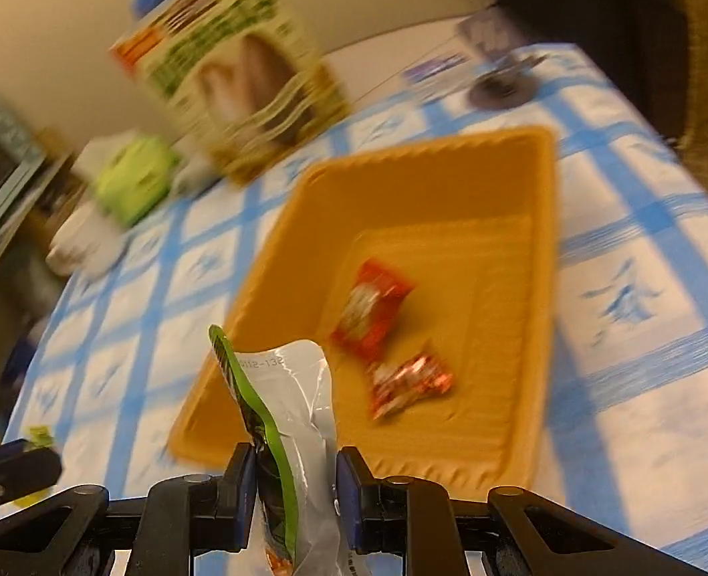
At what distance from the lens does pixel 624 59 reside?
0.849 metres

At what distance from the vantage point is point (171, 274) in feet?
1.831

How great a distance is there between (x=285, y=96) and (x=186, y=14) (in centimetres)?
15.8

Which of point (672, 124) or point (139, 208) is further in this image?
point (672, 124)

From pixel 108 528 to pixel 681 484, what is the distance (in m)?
0.256

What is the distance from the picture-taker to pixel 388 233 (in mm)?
429

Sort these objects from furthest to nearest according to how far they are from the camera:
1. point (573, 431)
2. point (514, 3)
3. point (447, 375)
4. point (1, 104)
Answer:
point (1, 104) → point (514, 3) → point (447, 375) → point (573, 431)

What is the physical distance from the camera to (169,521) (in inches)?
2.82

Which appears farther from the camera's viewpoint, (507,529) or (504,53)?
(504,53)

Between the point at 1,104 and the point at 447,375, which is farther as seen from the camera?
the point at 1,104

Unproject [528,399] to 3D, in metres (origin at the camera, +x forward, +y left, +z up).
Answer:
(0.207, -0.077, -0.047)

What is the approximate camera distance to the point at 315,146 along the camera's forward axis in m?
0.608

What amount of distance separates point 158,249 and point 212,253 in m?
0.122

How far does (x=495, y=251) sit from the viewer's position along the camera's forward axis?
366 millimetres

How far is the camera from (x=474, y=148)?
0.360 metres

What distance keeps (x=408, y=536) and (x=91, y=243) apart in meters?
0.673

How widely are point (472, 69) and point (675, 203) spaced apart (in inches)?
12.13

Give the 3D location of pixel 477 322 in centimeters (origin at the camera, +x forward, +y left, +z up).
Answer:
(33.0, -8.3, -2.2)

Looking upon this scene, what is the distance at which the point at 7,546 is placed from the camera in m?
0.059

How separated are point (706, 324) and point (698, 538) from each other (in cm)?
12.8

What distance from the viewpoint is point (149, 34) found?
0.467m

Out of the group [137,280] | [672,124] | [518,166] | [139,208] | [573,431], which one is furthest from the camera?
[672,124]

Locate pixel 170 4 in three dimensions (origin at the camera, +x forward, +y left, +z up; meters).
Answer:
(0.462, 0.190, 0.319)
